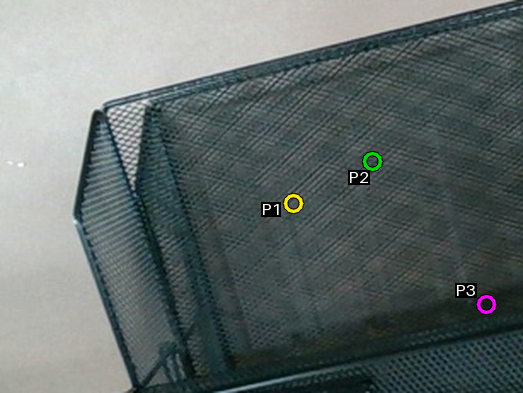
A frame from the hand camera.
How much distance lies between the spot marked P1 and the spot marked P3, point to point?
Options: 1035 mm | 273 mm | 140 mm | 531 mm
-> 140 mm
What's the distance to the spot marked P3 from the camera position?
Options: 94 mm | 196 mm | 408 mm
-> 408 mm
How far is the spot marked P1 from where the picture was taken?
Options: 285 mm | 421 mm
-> 421 mm
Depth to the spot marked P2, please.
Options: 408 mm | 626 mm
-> 408 mm
